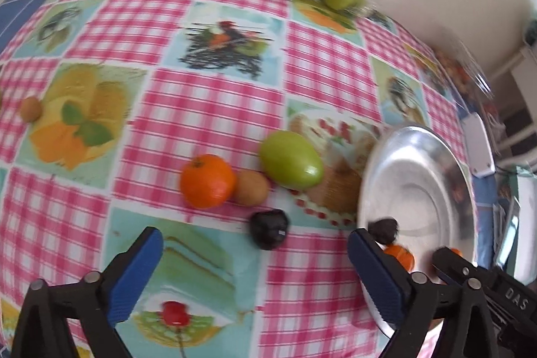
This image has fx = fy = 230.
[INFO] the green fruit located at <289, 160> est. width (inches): 1.9
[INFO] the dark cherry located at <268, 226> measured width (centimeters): 2.6
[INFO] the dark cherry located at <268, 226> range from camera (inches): 5.8
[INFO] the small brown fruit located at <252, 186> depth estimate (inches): 6.1
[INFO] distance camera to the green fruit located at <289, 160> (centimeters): 15.5
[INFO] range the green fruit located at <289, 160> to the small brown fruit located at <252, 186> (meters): 0.031
